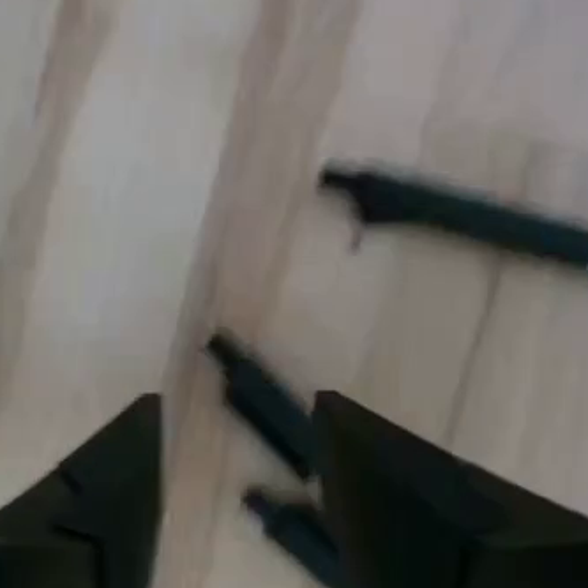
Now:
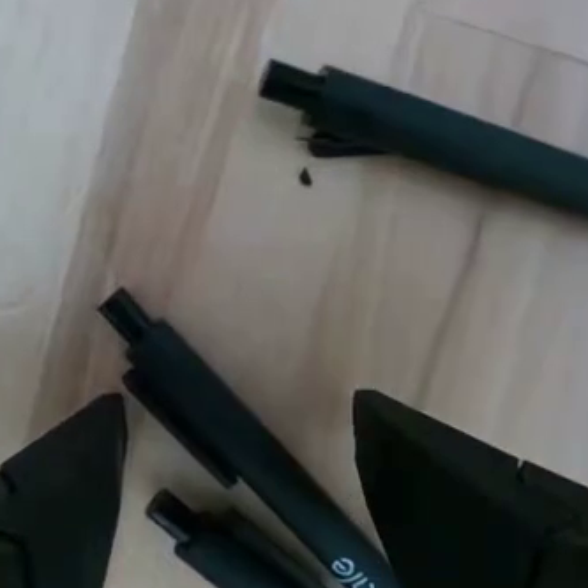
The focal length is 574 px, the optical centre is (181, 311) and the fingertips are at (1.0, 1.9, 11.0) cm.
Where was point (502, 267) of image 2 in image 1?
[518, 309]
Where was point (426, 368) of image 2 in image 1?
[458, 392]
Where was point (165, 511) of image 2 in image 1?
[251, 504]
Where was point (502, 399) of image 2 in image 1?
[522, 418]
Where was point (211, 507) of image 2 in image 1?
[294, 501]
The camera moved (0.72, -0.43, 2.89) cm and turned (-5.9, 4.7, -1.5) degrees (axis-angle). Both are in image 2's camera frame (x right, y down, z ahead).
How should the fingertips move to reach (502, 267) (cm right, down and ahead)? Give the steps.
Match in image 1: (518, 309)
Lens distortion: small
Corrected for the turn = (518, 309) rotated by (5.9, -4.7, 1.5) degrees = (460, 259)
Shift in x = 460 - 502 = -42 px
Pixels from centre = 460 - 181 = 279 px
Depth = (focal length * move right - pixels from centre * move ahead) / shift = (574 * 0.72 - 279 * 2.89) / (-42) = (413.28 - 806.31) / (-42) = -393.03 / (-42) = 9.4 cm
Right of the camera = (x - centre x) * depth / focal length = (502 - 181) * 9.4 / 574 = 5.3 cm
Down from the camera = (y - centre y) * depth / focal length = (267 - 311) * 9.4 / 574 = -0.7 cm
From the fingertips = (right, down, depth) - fingertips = (5.3, -0.7, 9.4) - (1.0, 1.9, 11.0) = (4.3, -2.6, -1.6) cm
Is that point where the fingertips would close? no
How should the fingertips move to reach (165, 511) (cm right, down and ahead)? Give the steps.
Match in image 1: (251, 504)
Lens distortion: small
Corrected for the turn = (251, 504) rotated by (5.9, -4.7, 1.5) degrees = (198, 440)
Shift in y = 440 - 511 = -71 px
Pixels from centre = 440 - 311 = 129 px
Depth = (focal length * move down - pixels from centre * move ahead) / shift = (574 * (-0.43) - 129 * 2.89) / (-71) = (-246.82 - 372.81) / (-71) = -619.63 / (-71) = 8.7 cm
Right of the camera = (x - centre x) * depth / focal length = (165 - 181) * 8.7 / 574 = -0.2 cm
Down from the camera = (y - centre y) * depth / focal length = (511 - 311) * 8.7 / 574 = 3.0 cm
From the fingertips = (right, down, depth) - fingertips = (-0.2, 3.0, 8.7) - (1.0, 1.9, 11.0) = (-1.2, 1.1, -2.3) cm
Is that point where the fingertips would close? yes
